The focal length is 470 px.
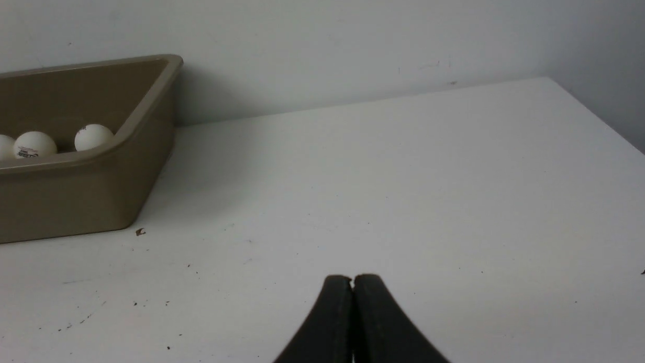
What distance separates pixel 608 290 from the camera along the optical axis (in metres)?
0.30

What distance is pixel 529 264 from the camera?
32.9 centimetres

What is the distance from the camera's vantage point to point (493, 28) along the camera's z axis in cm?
55.0

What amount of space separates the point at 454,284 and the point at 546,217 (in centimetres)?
10.5

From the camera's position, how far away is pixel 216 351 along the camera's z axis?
11.87 inches

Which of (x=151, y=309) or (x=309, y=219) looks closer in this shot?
(x=151, y=309)

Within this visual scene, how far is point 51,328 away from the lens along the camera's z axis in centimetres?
33.6

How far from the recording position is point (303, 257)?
1.191ft

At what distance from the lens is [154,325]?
1.070ft

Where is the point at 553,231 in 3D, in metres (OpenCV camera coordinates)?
(0.174, 0.038, 0.354)

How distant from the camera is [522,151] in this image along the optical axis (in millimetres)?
450

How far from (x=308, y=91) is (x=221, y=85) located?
10.4cm

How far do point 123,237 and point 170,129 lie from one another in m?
0.15

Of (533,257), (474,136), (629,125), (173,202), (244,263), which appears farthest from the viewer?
(629,125)

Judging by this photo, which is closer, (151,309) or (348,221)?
(151,309)

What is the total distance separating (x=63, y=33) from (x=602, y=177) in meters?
0.56

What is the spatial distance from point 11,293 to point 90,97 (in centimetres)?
24.7

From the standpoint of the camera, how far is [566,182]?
40.2cm

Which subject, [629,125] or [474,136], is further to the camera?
[629,125]

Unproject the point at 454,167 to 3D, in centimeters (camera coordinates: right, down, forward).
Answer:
(12.3, -1.3, 44.2)

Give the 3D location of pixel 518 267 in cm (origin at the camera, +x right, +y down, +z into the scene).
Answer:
(13.7, 6.0, 32.8)

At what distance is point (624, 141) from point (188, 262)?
0.41 metres

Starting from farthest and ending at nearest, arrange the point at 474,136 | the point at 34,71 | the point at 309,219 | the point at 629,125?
the point at 629,125
the point at 34,71
the point at 474,136
the point at 309,219
